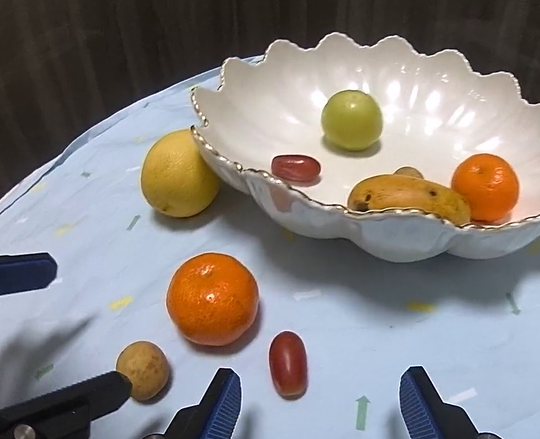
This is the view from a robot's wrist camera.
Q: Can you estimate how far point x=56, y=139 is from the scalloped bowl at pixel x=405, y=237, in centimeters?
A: Approximately 84.8 centimeters.
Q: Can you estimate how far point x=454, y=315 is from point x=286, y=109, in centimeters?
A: Approximately 22.4 centimeters.
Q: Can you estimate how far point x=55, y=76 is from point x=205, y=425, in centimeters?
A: Approximately 83.6 centimeters.
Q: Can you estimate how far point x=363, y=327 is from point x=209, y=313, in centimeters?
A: Approximately 7.7 centimeters.
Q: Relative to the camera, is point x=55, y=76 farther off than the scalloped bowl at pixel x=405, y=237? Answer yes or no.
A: yes
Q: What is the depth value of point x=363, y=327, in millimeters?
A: Close to 166 millimeters.
